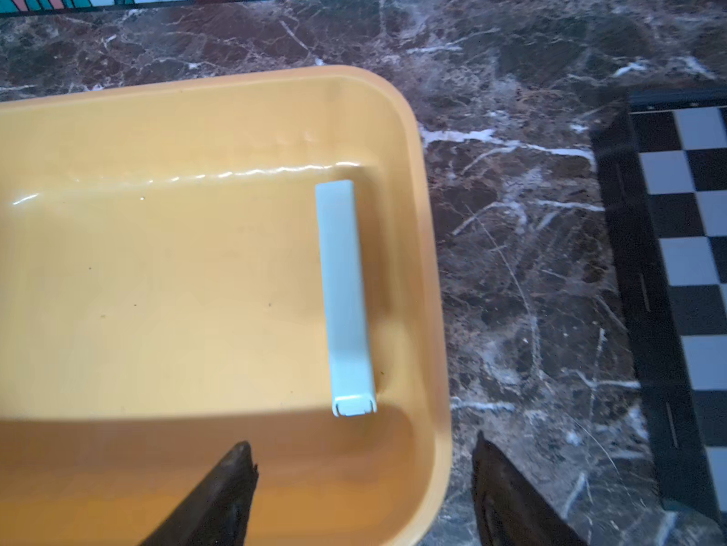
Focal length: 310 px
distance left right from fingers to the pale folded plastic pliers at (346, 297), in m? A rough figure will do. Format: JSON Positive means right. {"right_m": -0.01}
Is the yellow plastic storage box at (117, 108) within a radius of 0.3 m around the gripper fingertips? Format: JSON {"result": true}
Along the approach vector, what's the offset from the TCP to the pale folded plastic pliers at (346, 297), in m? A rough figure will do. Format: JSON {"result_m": 0.11}
